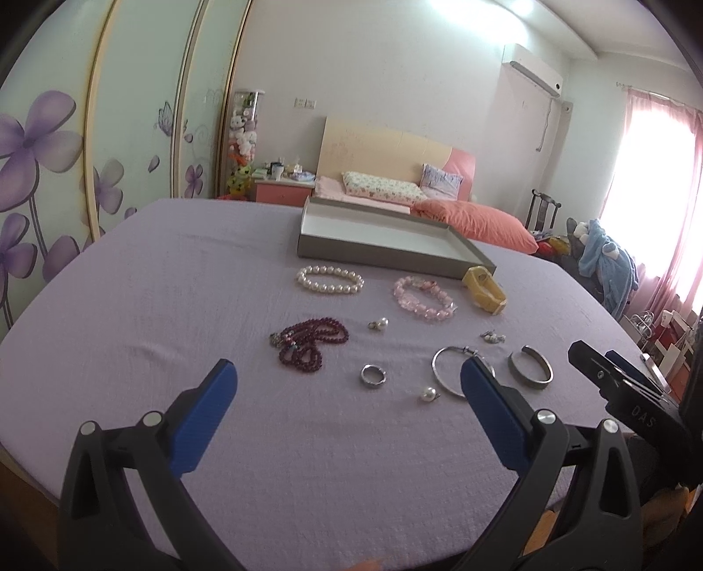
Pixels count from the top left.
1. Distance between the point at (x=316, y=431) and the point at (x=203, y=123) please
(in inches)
About 80.8 inches
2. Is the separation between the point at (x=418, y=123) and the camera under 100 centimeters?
Nope
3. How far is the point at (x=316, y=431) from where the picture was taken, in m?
About 0.167 meters
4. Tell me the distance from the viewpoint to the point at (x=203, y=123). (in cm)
About 143.5 centimeters
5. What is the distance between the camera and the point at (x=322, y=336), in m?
About 0.250 meters
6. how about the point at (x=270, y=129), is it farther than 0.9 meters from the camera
Yep
